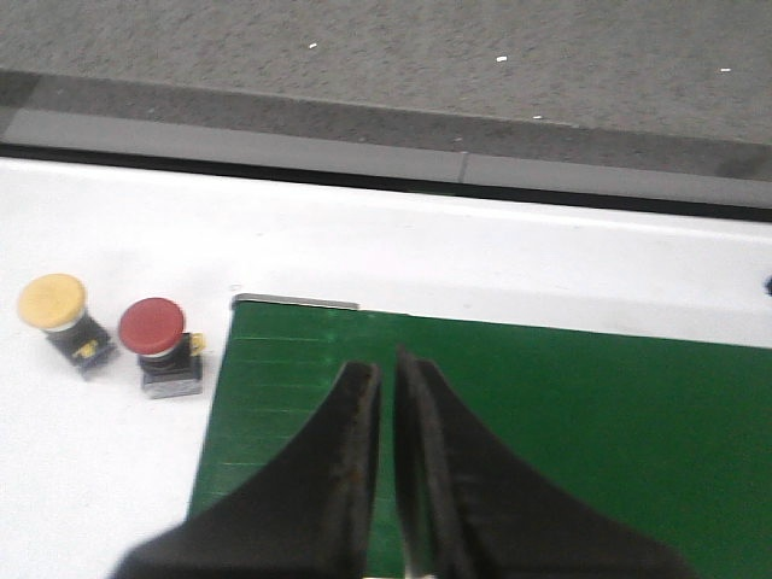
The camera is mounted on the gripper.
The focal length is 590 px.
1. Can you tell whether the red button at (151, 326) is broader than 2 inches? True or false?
false
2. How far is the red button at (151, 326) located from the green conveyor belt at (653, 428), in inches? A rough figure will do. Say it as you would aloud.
twelve inches
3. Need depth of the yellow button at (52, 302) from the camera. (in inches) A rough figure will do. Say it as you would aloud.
fourteen inches
